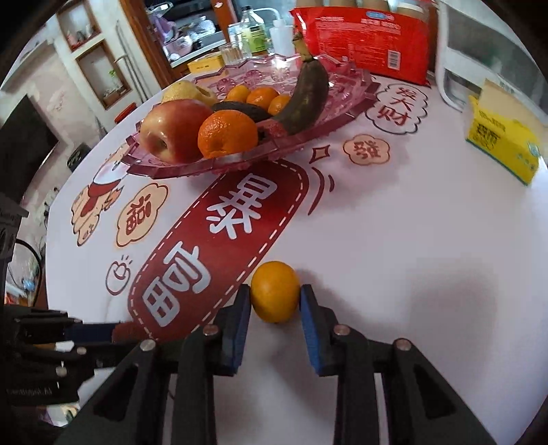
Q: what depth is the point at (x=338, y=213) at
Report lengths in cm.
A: 16.1 cm
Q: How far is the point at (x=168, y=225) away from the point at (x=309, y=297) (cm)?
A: 15.7 cm
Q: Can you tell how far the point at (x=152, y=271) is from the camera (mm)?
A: 169 mm
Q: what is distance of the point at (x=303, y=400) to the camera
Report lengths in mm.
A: 101 mm
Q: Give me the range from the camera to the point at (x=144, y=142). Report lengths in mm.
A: 146 mm
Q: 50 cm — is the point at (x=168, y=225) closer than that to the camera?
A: Yes
